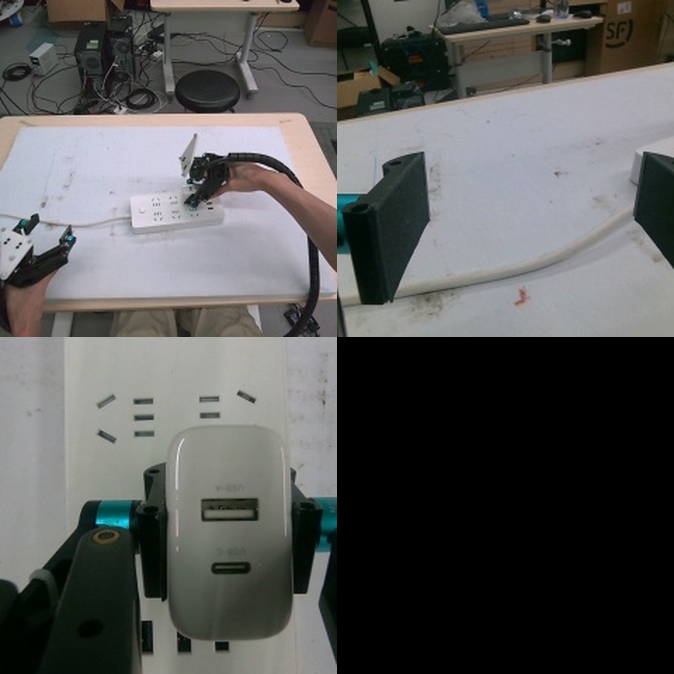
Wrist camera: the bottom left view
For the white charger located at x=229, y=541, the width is three centimetres.
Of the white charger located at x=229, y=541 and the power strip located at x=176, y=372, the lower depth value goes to the white charger.
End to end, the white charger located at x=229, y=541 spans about six centimetres.
